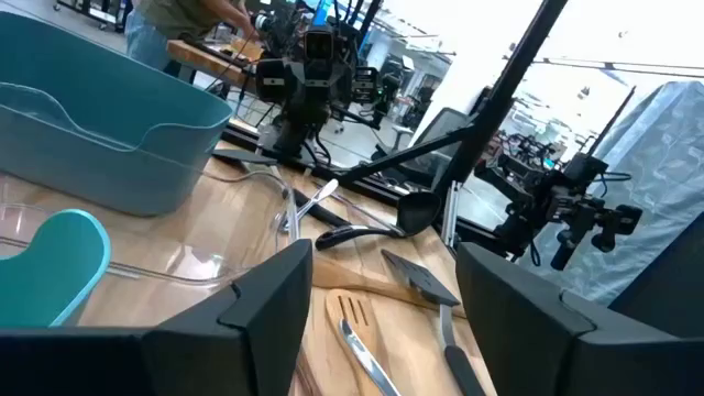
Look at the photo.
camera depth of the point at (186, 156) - 377 millimeters
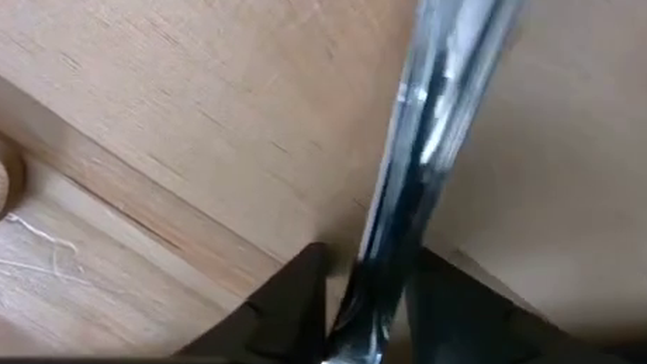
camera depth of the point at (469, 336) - 68 millimeters
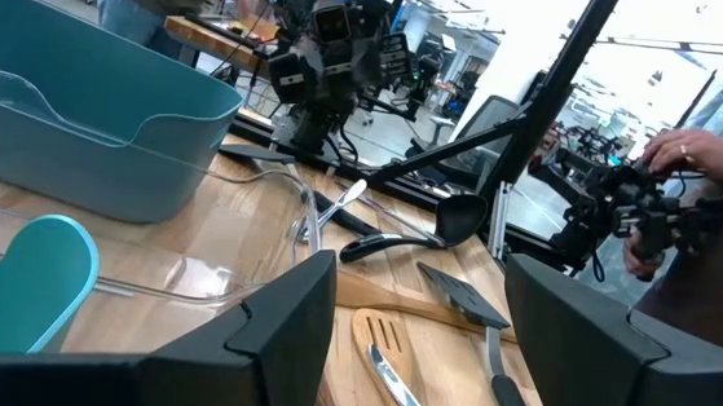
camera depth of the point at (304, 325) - 78 millimeters
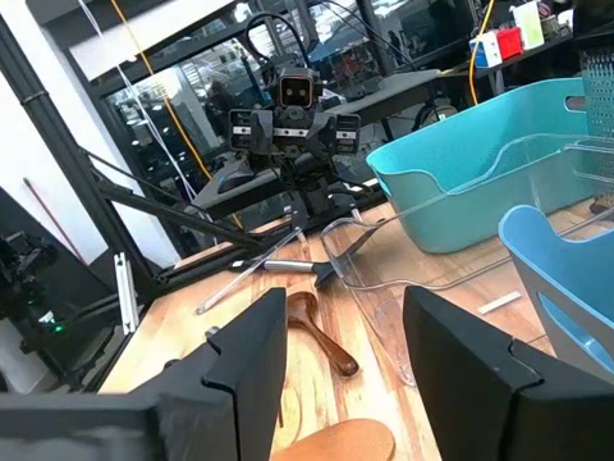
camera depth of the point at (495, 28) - 2308 millimeters
